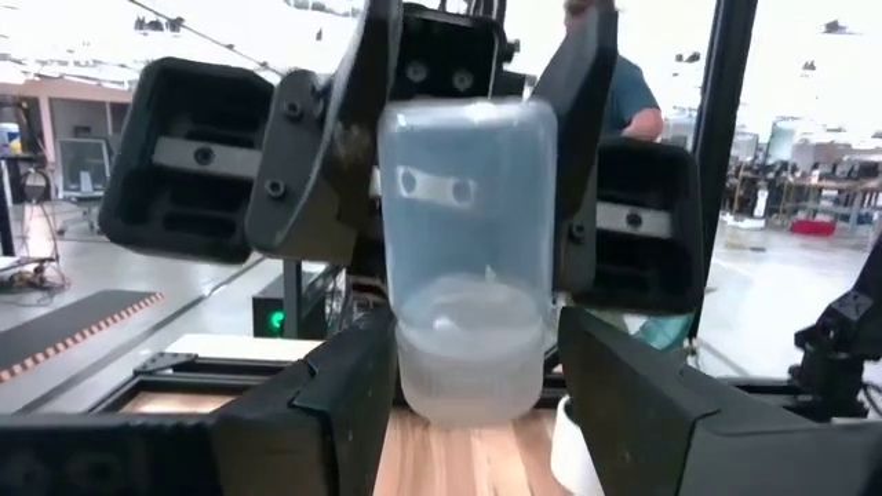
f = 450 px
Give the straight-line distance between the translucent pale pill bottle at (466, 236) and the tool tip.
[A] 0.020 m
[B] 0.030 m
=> [B] 0.030 m
